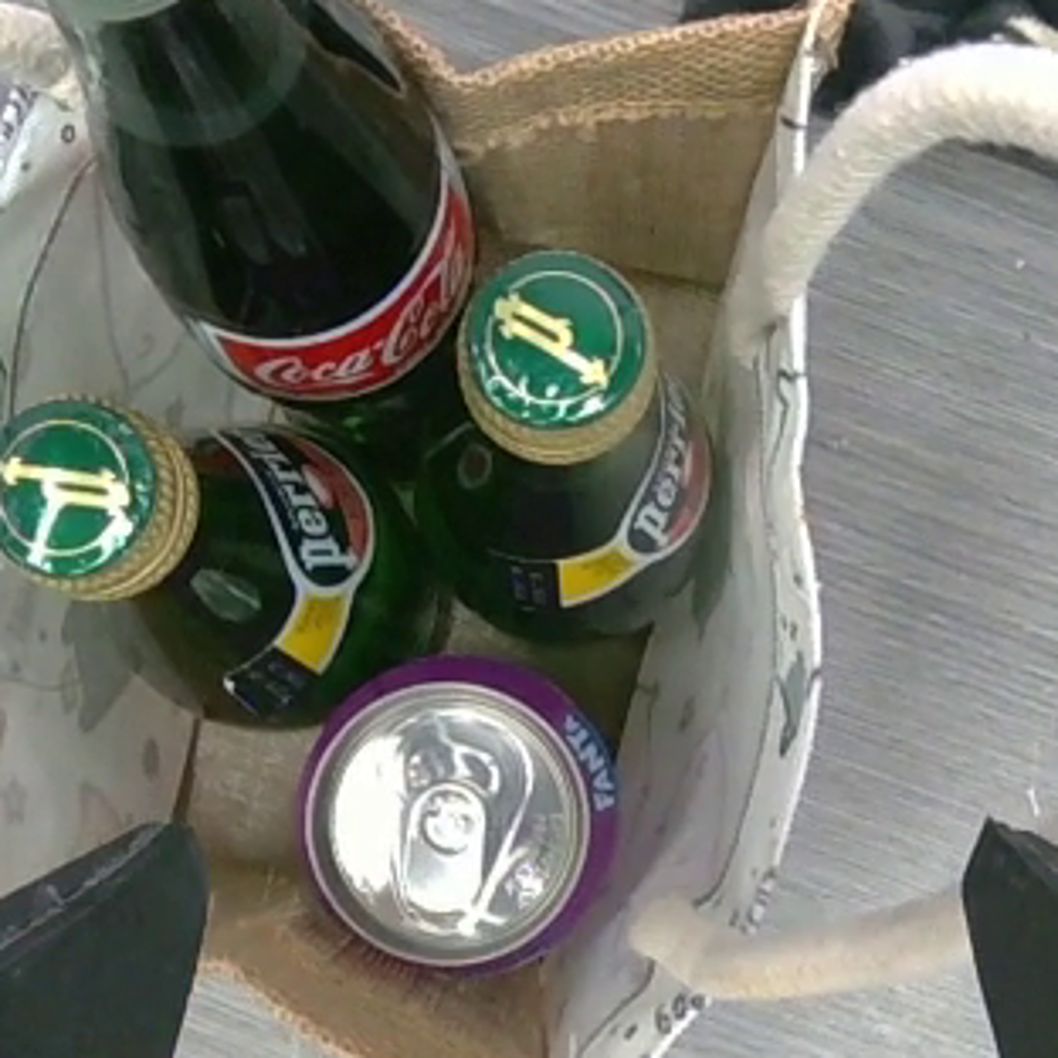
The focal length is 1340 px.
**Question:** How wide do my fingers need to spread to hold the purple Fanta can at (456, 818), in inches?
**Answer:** The true width of the purple Fanta can at (456, 818) is 2.4 inches.

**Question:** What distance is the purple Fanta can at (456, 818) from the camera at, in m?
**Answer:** The distance between the lens and the purple Fanta can at (456, 818) is 0.254 metres.

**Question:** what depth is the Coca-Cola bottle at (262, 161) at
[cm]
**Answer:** The Coca-Cola bottle at (262, 161) appears at a camera distance of 18.1 centimetres.

